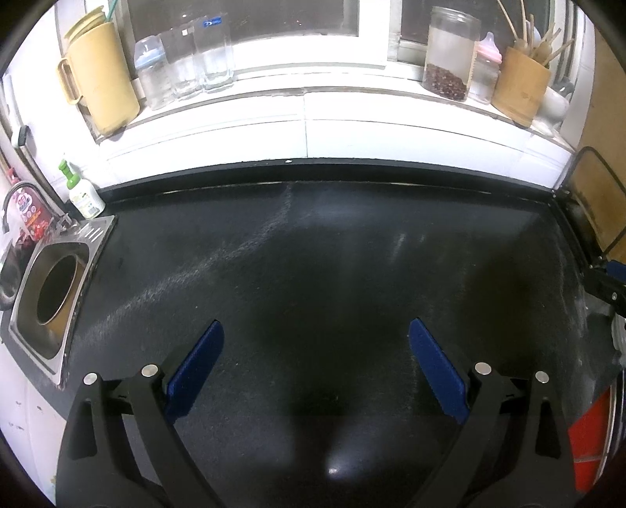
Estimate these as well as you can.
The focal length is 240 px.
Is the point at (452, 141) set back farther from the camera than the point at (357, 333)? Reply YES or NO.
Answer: YES
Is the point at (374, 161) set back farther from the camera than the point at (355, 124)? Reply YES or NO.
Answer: YES
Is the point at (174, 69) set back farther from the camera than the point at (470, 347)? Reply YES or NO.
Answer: YES
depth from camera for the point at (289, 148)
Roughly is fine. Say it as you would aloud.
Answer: Thirty-nine centimetres
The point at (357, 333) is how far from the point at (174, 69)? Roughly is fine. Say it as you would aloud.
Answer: Fifty-four centimetres
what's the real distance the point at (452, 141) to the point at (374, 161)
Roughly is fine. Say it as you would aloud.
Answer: Fifteen centimetres
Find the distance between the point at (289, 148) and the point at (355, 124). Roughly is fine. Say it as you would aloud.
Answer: Twelve centimetres
